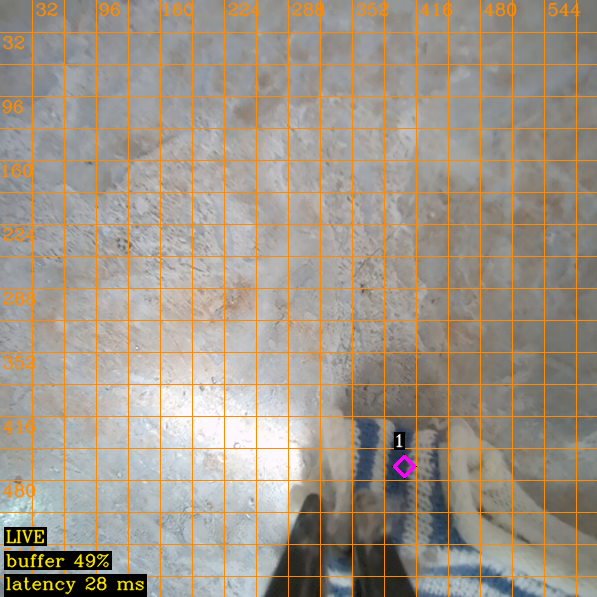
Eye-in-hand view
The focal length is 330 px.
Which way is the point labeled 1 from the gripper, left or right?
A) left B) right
B) right
